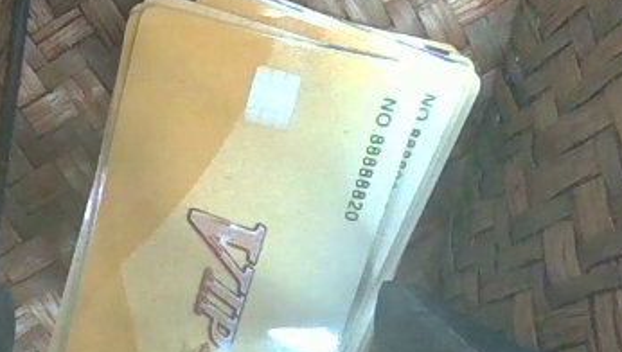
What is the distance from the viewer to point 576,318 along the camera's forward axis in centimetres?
13.3

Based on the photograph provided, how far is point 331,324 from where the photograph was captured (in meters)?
0.165

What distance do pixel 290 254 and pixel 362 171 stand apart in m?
0.022

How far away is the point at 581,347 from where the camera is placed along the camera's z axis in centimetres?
12.9

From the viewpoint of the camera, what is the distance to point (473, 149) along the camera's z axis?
0.604 feet

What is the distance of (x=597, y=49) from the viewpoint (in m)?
0.147

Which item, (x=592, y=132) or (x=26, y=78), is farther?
(x=26, y=78)

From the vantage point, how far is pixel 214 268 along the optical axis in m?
0.158

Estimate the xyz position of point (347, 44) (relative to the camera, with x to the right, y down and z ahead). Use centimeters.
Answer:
(0.6, -2.5, 15.2)

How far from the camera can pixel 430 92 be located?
0.513ft

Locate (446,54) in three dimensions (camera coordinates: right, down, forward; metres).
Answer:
(0.026, -0.024, 0.158)

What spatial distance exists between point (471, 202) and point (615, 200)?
5.0 centimetres

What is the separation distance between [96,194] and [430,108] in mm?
68

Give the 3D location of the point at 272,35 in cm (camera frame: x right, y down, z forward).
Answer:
(-0.8, -2.7, 14.9)

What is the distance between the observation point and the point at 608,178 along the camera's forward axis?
135 millimetres

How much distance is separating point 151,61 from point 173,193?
2.6cm

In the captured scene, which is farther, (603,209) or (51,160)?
(51,160)

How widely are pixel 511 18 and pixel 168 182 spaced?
0.085m

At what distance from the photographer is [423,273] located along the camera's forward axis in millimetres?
191
